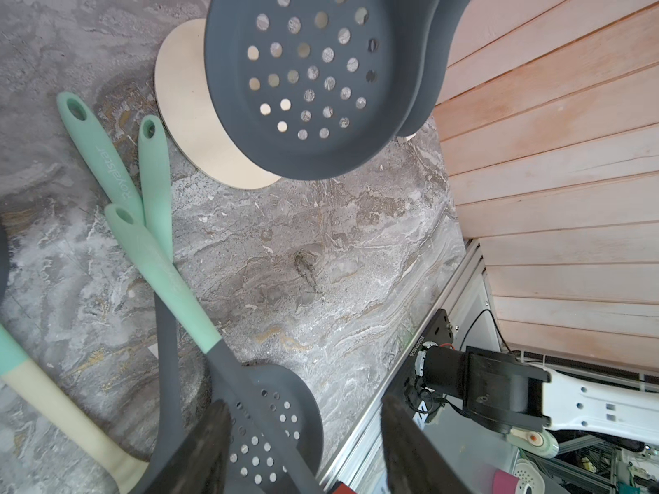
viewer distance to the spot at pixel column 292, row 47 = 13.2 cm
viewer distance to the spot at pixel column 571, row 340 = 62.6 cm
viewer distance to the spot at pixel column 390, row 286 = 41.0 cm
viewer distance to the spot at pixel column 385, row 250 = 40.6 cm
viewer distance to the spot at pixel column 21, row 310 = 15.1 cm
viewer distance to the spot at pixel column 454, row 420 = 52.5 cm
